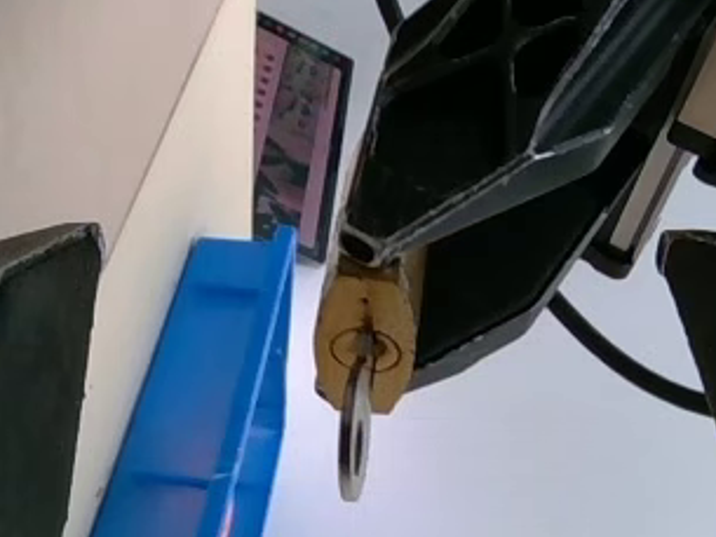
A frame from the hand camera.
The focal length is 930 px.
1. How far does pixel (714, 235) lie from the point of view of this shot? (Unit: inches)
Approximately 4.0in.
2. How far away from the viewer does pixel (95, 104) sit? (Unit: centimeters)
Approximately 32.8cm.
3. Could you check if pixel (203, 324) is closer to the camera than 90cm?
Yes.
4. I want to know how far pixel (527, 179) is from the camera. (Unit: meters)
Approximately 0.090m.
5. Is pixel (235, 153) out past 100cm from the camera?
No.
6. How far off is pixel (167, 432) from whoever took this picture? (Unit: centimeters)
Approximately 46.4cm.
